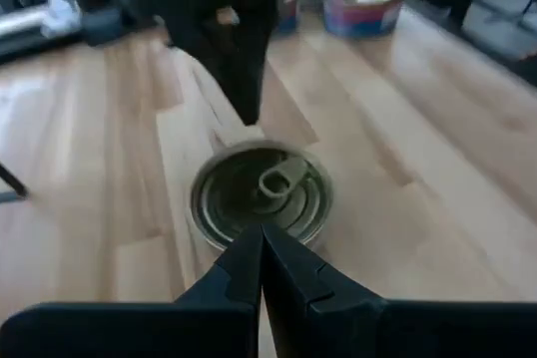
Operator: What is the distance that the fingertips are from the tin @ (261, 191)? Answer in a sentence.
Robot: The distance separating the tin @ (261, 191) from the fingertips is 10.0 centimetres.
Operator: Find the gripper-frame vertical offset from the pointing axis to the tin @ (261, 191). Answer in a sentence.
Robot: The up/down move of the end effector in its own frame that lines it up with the tin @ (261, 191) is 2.2 centimetres down.
